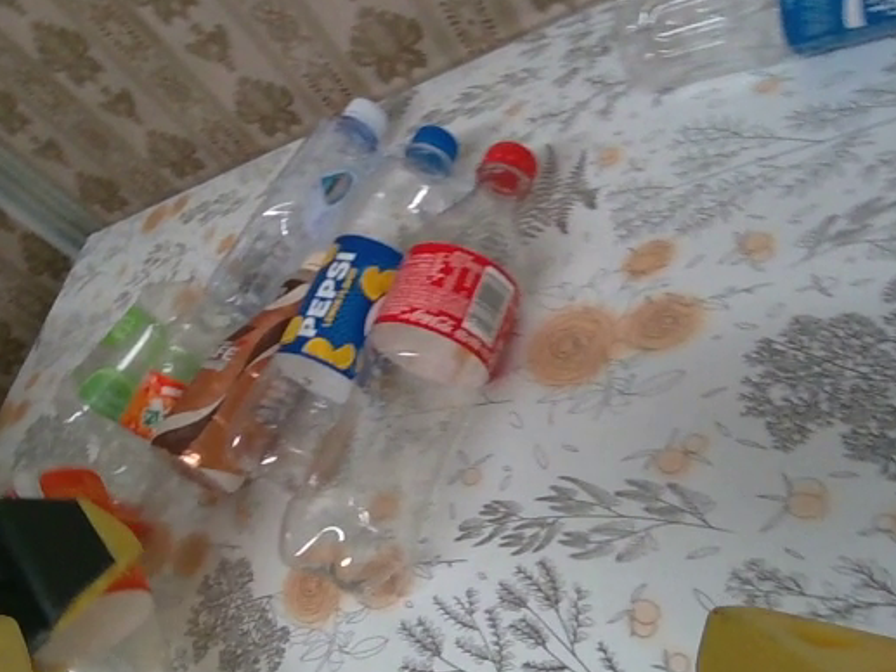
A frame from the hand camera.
> The held bottle located at column 82, row 638 left of the hand?
yes
> In the image, going from the held bottle located at column 82, row 638 to the Pepsi bottle located at column 342, row 300, is the direction up or down?
up
> To reach the Pepsi bottle located at column 342, row 300, which way would the held bottle located at column 82, row 638 need to slide across the image, right or left?
right
